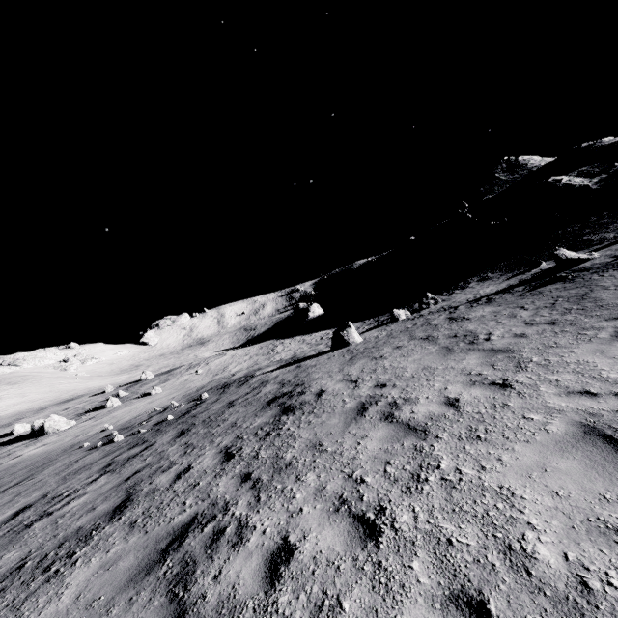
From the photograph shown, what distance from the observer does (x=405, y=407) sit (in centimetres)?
643

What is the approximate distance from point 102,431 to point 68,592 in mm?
14919

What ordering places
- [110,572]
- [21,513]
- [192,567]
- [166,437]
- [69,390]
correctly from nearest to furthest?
[192,567]
[110,572]
[21,513]
[166,437]
[69,390]

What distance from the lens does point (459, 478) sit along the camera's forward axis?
3.87m

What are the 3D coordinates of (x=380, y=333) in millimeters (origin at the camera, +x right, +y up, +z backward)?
(4041, -1383, -17359)

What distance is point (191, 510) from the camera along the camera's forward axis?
5113 millimetres

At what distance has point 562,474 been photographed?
3.45m

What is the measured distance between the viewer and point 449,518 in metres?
3.32

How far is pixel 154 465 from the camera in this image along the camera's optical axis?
782cm

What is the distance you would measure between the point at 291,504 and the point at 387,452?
168 cm

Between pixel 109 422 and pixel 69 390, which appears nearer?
pixel 109 422

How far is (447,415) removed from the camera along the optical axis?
552 cm

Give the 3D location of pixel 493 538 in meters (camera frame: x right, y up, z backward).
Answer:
(1.76, -2.18, -2.94)

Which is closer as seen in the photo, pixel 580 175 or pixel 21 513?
pixel 21 513

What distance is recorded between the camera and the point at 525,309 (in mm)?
11094

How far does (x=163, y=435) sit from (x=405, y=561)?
10.1m

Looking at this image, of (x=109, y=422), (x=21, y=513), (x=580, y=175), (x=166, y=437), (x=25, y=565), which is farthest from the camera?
(x=580, y=175)

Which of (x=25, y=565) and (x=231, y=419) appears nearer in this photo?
(x=25, y=565)

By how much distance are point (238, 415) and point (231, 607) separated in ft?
23.0

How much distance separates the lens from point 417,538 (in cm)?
319

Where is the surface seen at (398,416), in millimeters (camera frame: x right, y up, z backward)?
(1758, -2119, -6082)

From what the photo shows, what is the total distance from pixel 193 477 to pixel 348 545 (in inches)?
164

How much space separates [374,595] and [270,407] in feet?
23.2
